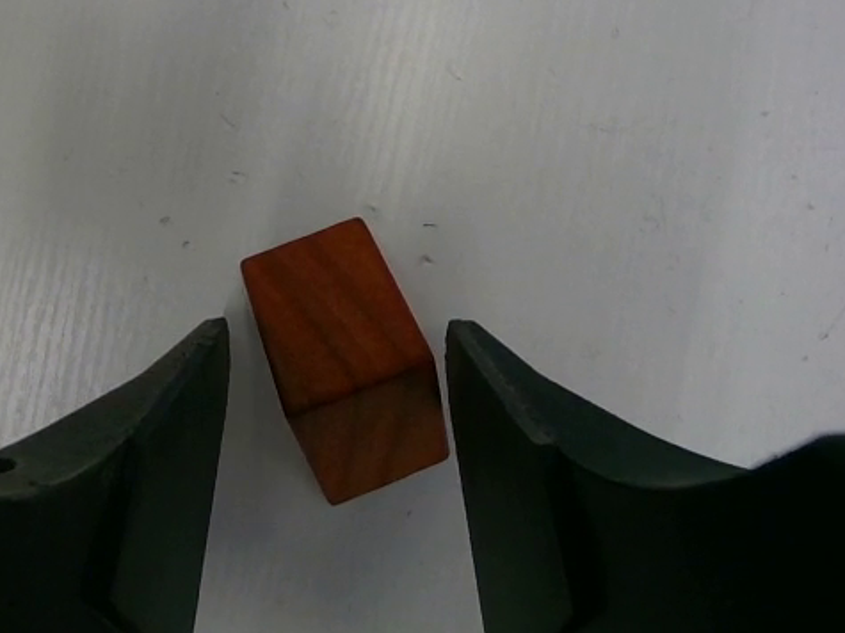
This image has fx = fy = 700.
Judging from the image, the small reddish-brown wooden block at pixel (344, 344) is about 5.8 centimetres long.
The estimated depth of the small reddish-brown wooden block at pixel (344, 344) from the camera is 13.7 centimetres.
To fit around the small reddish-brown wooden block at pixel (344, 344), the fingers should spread 3.0 centimetres.
